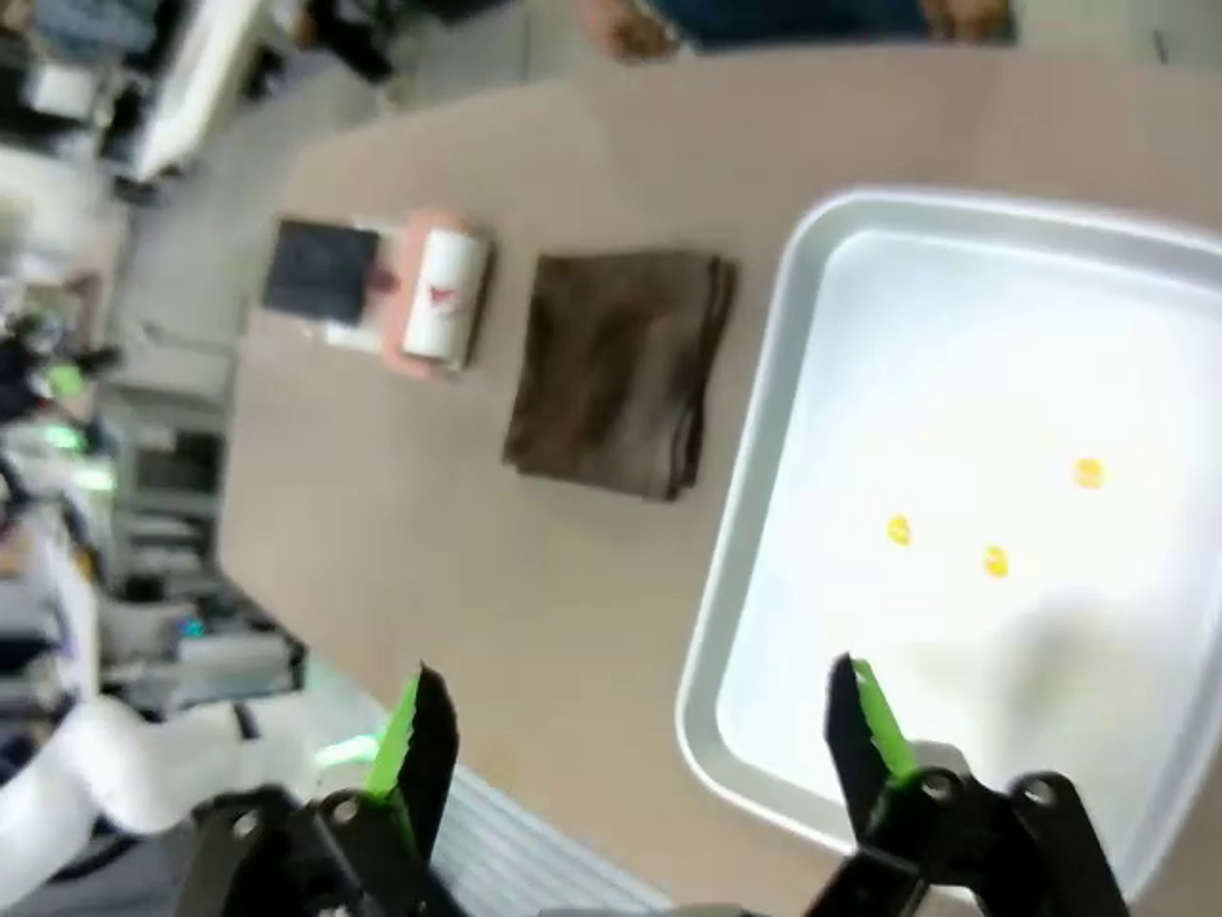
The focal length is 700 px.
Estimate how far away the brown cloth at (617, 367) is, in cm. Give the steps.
Physical size ≈ 15.8 cm
Endpoints: (594, 484), (640, 253)
Size in the image = √((640 - 594)² + (484 - 253)²) = 236 px
Distance = focal length · physical size / size in the image = 700 · 15.8 / 236 = 46.9 cm
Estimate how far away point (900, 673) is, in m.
0.35
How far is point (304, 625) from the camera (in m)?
0.71
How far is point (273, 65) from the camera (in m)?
2.81
